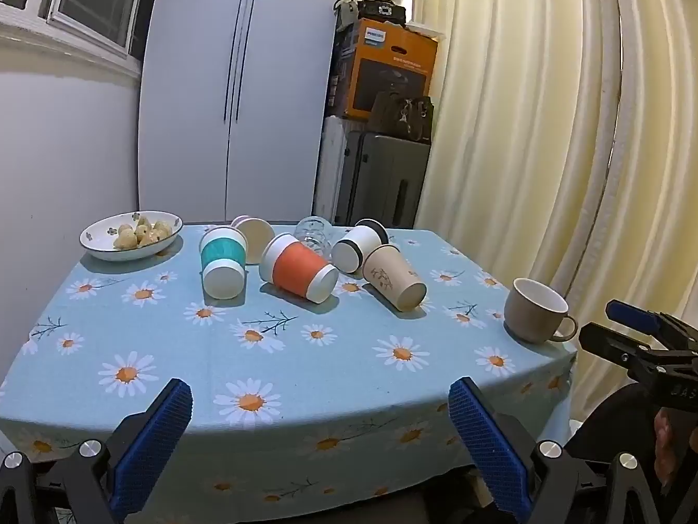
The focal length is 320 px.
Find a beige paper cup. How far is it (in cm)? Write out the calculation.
Pixel: (391, 274)
Opposite edges: (371, 253), (420, 301)
Size in pixels = sqrt((420 - 371)^2 + (301 - 253)^2) = 69 px
Real size: about 10.1 cm
Depth = focal length * real size / size in pixels = 320 * 10.1 / 69 = 46.8 cm
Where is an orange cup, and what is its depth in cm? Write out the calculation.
Pixel: (290, 265)
Opposite edges: (264, 250), (334, 285)
Size in pixels = sqrt((334 - 264)^2 + (285 - 250)^2) = 78 px
Real size: about 10.7 cm
Depth = focal length * real size / size in pixels = 320 * 10.7 / 78 = 43.9 cm
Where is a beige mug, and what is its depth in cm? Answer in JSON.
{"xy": [535, 309], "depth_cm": 38.0}
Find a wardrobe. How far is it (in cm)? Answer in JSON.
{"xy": [235, 70], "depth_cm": 132.7}
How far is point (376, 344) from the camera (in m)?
0.38
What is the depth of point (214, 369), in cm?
31.0
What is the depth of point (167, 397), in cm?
9.1
